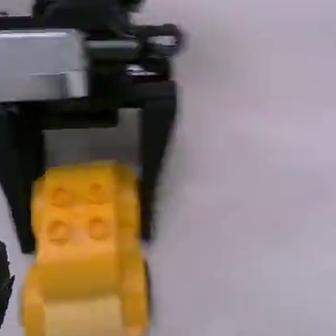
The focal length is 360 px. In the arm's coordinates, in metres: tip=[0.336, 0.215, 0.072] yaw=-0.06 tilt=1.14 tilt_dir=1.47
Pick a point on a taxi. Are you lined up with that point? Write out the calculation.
Taxi: pixel (78, 254)
Where the gripper would land, going straight down: (163, 333)
Error right in the image: about -0.037 m
Error up in the image: about 0.020 m
Image right, in the arm's axes = (cos(yaw), sin(yaw)) = (cos(-0.06), sin(-0.06)) = (0.998, -0.060)
Image up, in the arm's axes = (-sin(yaw), cos(yaw)) = (0.060, 0.998)
Move = error right * image right + error up * image up = -0.037 * (0.998, -0.060) + 0.020 * (0.060, 0.998) = (-0.036, 0.022) m
New position = tip + move = (0.336, 0.215) + (-0.036, 0.022) = (0.300, 0.237) m
Distance to move = sqrt((-0.036)^2 + 0.022^2) = 0.042 m
Lined up (within 0.02 m)? 0.042 >= 0.02, so no
